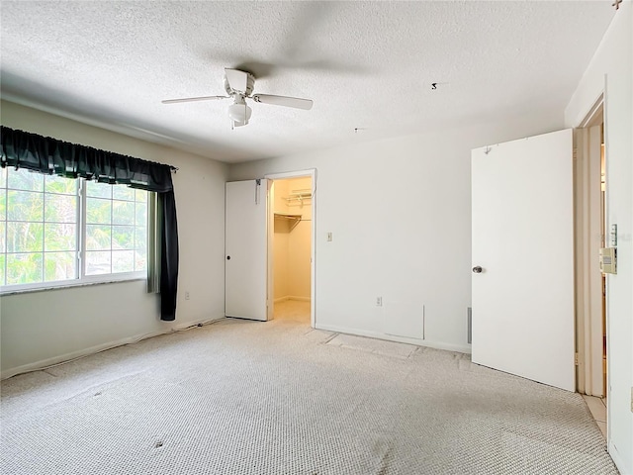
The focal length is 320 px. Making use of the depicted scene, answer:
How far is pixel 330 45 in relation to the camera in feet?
6.19

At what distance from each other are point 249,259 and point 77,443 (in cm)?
299

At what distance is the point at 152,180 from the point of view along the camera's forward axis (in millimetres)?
3674

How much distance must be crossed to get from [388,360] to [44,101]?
147 inches

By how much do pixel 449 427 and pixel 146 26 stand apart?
2863 mm

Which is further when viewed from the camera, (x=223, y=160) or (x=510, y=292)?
(x=223, y=160)

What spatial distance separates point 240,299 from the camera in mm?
4695

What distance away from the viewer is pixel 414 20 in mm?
1670

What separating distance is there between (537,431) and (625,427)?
474 mm

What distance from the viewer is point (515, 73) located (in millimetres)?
2207

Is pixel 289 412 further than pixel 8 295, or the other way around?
pixel 8 295

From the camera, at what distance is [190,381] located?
2592 millimetres

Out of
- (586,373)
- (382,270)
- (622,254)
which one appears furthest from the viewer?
(382,270)

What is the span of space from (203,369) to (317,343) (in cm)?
124

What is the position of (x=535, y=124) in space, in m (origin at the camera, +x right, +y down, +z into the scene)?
(2.02, -1.04, 2.96)

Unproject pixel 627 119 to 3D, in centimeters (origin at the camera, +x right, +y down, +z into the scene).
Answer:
(144, -55, 149)

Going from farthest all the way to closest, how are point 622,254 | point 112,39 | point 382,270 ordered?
point 382,270 > point 112,39 > point 622,254

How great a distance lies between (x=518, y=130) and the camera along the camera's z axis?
3031mm

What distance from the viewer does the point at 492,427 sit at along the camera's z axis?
1.94 meters

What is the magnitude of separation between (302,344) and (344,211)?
5.44ft

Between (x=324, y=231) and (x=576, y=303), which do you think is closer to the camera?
(x=576, y=303)

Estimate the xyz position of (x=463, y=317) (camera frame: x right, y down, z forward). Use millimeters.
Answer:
(1500, 813, 3279)

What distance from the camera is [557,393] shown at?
7.86 ft
